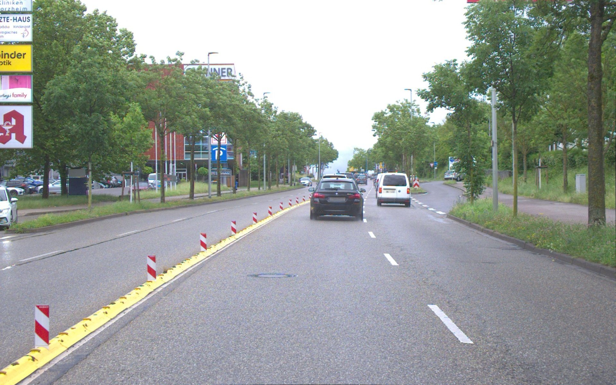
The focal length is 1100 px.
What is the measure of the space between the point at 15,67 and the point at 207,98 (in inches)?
418

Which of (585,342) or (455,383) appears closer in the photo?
(455,383)

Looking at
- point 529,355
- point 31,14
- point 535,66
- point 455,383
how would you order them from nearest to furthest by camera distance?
point 455,383, point 529,355, point 535,66, point 31,14

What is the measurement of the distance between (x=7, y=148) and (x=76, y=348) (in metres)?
67.7

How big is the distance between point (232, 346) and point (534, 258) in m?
12.6

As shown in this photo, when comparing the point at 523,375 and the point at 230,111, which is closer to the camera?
the point at 523,375

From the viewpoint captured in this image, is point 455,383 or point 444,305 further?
point 444,305

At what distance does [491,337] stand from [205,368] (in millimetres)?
3189

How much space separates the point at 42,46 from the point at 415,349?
53714 millimetres

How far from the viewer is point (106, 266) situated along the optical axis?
739 inches

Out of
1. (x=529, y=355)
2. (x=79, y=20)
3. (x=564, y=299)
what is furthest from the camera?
(x=79, y=20)

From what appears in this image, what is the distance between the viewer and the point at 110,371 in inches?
338

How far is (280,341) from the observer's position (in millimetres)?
10171

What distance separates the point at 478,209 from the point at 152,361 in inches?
1179

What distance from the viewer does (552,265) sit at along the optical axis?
19.5m

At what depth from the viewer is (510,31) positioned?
3155cm

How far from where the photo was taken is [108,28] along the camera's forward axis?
68.2 meters

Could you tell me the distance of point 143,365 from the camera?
28.9 feet

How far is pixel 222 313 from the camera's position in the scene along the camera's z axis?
1205cm

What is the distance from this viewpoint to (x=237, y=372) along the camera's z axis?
28.3ft

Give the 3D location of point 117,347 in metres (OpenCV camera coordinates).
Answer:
(-1.64, 1.38, 9.61)

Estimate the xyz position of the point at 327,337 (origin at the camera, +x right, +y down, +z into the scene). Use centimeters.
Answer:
(20, 139, 1032)

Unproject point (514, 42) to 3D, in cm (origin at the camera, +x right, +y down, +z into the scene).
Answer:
(589, -412, 3113)
